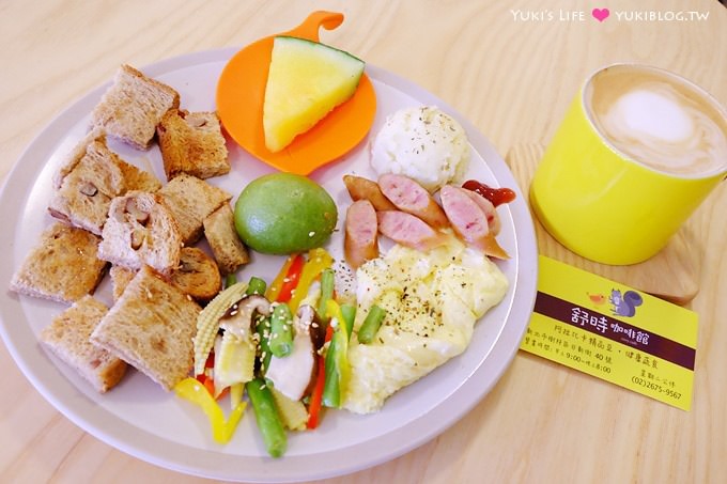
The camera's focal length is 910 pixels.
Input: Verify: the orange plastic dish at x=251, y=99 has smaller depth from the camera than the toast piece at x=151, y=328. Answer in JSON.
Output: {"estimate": false}
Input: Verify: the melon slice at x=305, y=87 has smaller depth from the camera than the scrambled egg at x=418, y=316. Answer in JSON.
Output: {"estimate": false}
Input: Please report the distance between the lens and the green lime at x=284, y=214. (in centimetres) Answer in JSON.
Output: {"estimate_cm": 45.2}
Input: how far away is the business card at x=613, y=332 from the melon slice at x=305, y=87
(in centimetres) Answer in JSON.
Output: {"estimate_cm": 21.3}
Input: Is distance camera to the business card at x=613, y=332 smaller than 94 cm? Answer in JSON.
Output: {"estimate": true}
